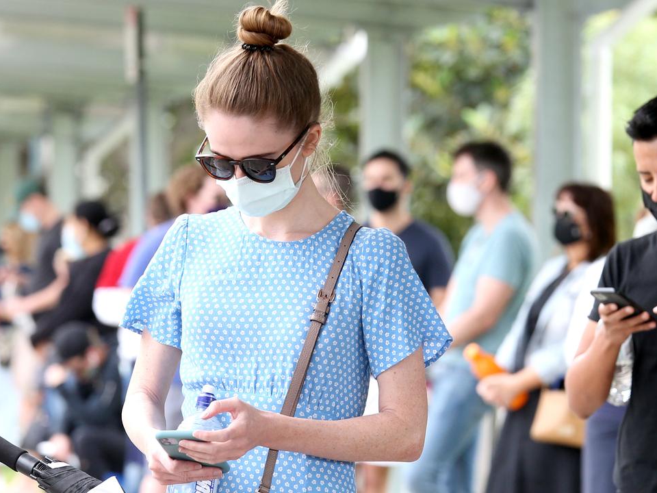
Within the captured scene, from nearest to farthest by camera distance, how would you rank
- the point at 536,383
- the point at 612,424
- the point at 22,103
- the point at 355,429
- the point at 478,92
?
1. the point at 355,429
2. the point at 612,424
3. the point at 536,383
4. the point at 22,103
5. the point at 478,92

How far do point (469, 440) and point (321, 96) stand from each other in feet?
23.4

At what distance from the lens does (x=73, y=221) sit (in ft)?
50.6

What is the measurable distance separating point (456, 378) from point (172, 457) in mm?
7431

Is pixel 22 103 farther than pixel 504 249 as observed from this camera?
Yes

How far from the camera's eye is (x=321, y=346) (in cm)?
445

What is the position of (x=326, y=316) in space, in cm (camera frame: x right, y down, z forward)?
(0, 13, 446)

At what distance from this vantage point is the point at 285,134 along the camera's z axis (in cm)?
449

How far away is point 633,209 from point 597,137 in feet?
23.8

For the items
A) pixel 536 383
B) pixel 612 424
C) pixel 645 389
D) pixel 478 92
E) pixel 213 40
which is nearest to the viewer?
pixel 645 389

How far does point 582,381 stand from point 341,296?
2168 mm

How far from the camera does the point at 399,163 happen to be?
1259 centimetres

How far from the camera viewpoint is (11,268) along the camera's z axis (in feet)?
63.4

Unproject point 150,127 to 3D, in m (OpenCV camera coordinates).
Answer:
(-1.65, -1.10, 22.39)

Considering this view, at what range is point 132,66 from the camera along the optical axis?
733 inches

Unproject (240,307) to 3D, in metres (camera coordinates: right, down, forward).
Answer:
(-0.17, 0.12, 4.55)

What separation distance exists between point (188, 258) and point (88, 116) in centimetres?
2179

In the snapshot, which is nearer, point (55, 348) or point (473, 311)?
point (473, 311)

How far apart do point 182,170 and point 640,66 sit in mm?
14091

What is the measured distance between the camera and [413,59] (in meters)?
31.3

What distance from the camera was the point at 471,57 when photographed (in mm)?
30252

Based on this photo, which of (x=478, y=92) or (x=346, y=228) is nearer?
(x=346, y=228)

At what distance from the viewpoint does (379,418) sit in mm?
4387
